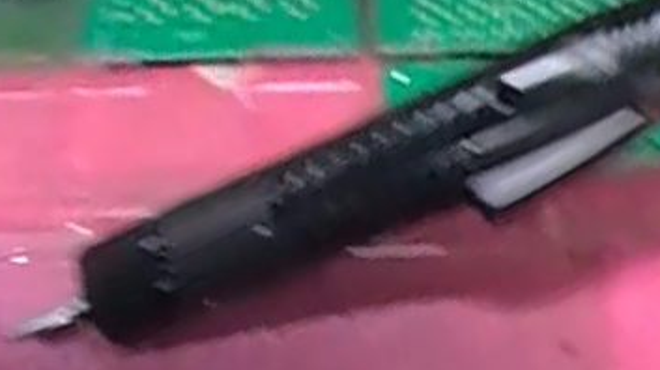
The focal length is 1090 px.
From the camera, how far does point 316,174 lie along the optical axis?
32.0 centimetres

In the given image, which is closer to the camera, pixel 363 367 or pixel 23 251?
pixel 363 367

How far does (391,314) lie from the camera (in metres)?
0.339

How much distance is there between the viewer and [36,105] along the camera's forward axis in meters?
0.418

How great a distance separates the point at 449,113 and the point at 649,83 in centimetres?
5.6

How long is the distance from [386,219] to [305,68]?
4.49 inches

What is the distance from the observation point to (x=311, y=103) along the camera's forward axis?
0.419m

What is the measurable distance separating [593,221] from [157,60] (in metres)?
0.179

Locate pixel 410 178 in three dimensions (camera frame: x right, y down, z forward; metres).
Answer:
(0.024, -0.002, 0.318)

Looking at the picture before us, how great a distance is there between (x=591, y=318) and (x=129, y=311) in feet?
0.458

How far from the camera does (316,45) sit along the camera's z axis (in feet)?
1.387

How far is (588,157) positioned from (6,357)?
7.27 inches

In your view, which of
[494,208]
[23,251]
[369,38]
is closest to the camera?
[494,208]

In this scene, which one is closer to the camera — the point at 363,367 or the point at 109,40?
the point at 363,367

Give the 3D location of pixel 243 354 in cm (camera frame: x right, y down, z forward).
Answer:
(-2.6, 5.1, 33.0)

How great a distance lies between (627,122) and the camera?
30.2 cm

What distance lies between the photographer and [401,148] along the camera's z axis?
31.5 centimetres

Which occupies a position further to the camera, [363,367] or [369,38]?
[369,38]

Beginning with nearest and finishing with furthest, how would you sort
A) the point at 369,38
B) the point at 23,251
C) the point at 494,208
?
the point at 494,208 → the point at 23,251 → the point at 369,38

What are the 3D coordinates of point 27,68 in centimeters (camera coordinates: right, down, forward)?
(-11.8, -4.6, 43.1)

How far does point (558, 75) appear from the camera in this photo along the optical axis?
0.306 metres

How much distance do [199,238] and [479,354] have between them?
91 mm

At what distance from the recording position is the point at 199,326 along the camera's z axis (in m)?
0.333
